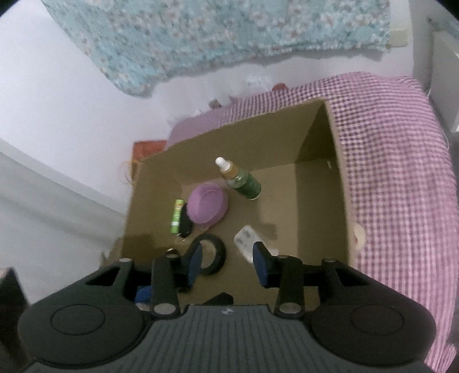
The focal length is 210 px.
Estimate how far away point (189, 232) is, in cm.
36.5
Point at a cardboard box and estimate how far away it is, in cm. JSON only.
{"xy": [289, 148], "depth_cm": 27.7}
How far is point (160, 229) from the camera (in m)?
0.366
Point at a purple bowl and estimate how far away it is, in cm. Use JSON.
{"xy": [208, 202], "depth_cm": 35.9}
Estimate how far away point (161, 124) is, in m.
1.129
